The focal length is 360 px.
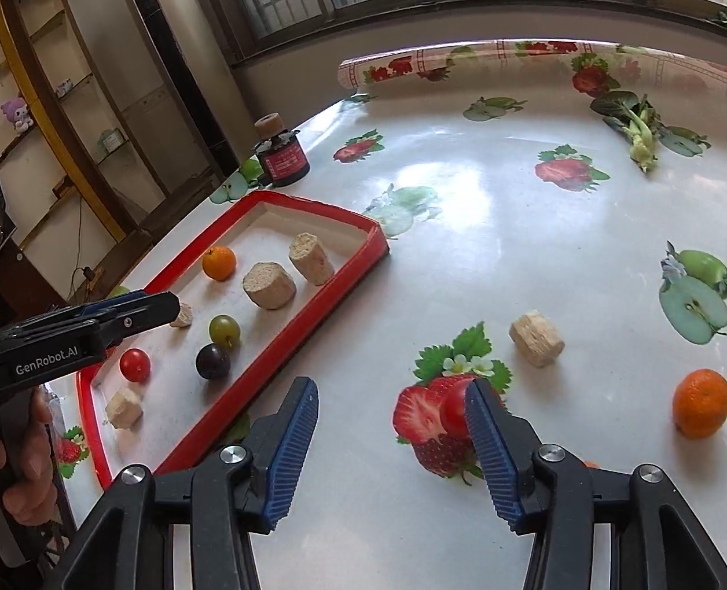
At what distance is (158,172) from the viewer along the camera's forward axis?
177.7 centimetres

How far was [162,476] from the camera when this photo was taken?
0.069 m

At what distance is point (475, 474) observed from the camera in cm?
15.8

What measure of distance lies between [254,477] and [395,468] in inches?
4.78

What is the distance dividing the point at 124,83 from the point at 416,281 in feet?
7.289

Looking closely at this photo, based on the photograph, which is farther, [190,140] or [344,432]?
[190,140]

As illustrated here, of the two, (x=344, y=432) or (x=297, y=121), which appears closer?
(x=344, y=432)

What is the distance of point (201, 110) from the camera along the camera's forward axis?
5.247 feet

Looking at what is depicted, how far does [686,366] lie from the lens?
14.2cm

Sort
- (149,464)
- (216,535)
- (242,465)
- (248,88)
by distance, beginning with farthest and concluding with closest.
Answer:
(248,88), (149,464), (242,465), (216,535)

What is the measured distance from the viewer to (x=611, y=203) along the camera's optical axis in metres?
0.241

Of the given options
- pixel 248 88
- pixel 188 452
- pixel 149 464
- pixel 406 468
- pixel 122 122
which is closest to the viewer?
pixel 406 468

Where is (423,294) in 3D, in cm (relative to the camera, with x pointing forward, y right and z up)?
(24.6, 4.2, 0.1)

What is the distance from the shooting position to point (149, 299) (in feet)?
0.573

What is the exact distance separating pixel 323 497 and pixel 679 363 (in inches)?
8.72

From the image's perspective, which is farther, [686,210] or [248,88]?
[248,88]

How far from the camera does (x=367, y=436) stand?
0.628 ft

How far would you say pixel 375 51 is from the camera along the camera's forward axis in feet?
4.168

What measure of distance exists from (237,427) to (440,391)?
138 millimetres

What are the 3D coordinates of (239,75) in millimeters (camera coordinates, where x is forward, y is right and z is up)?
(1765, -770, 1316)

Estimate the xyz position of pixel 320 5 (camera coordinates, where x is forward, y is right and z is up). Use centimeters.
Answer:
(129.0, -23.5, 139.1)

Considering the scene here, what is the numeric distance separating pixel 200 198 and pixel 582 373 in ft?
5.402

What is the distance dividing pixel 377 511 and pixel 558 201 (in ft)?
0.886
